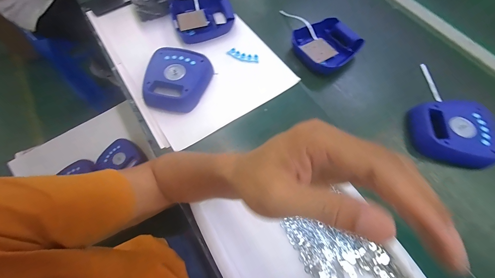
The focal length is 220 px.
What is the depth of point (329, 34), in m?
0.619
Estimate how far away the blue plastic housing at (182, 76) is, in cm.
57.1
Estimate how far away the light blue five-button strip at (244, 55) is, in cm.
63.2
